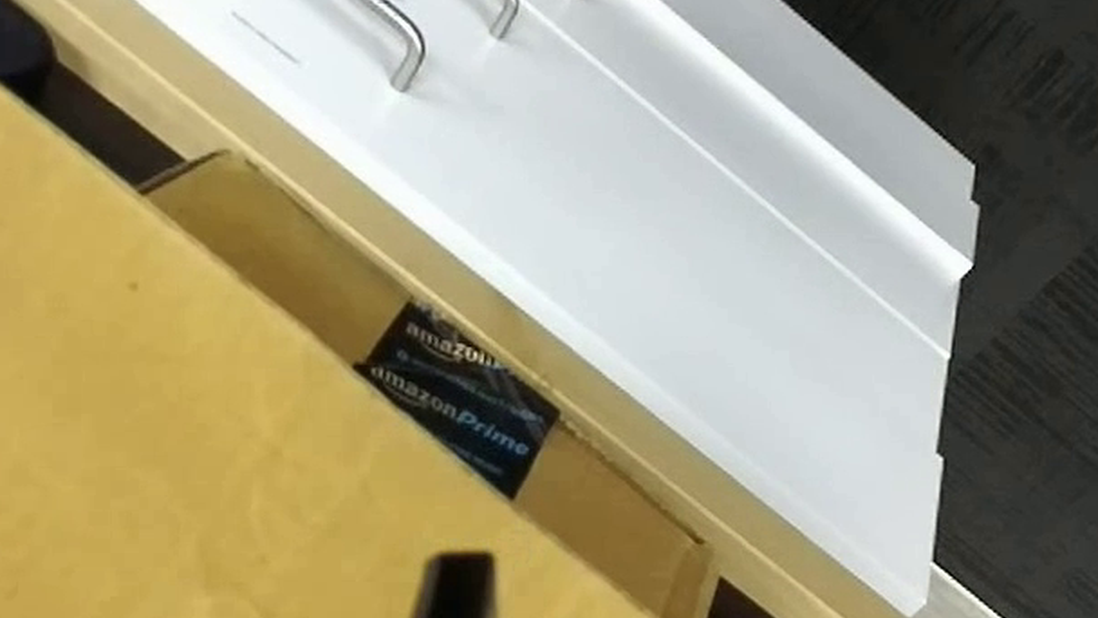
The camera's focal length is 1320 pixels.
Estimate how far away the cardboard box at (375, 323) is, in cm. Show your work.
Actual size ≈ 23.4 cm
Edge pixels: (189, 168), (711, 603)
Size in the image = sqrt((711 - 189)^2 + (603 - 168)^2) = 679 px
Depth = focal length * actual size / size in the image = 1320 * 23.4 / 679 = 45.5 cm
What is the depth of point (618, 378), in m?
0.572
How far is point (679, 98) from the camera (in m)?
0.853
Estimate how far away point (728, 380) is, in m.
0.629
